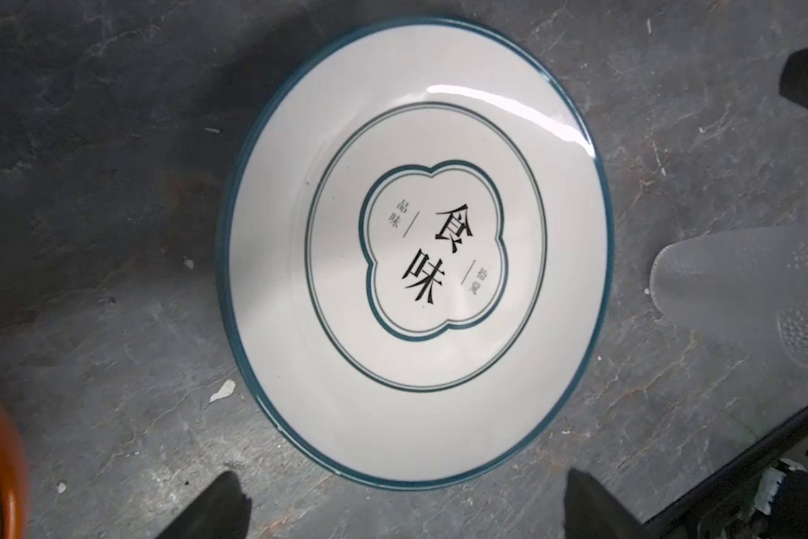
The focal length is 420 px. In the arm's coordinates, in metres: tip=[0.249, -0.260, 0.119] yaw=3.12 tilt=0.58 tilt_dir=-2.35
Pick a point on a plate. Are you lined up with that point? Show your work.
Plate: at (417, 236)
Spot straight below the gripper: (312, 367)
Gap right in the picture ~ 0.054 m
Gap up in the picture ~ 0.052 m
Picture right, in the arm's axes = (cos(yaw), sin(yaw)) = (cos(3.12), sin(3.12)) = (-1.000, 0.022)
Picture up, in the arm's axes = (-sin(yaw), cos(yaw)) = (-0.022, -1.000)
Move = gap right * picture right + gap up * picture up = 0.054 * (-1.000, 0.022) + 0.052 * (-0.022, -1.000) = (-0.055, -0.051) m
Goal = tip + move = (0.249, -0.260) + (-0.055, -0.051) = (0.194, -0.311) m
Distance to move = sqrt((-0.055)**2 + (-0.051)**2) = 0.075 m
Lined up (within 0.02 m)? 0.075 >= 0.02, so no
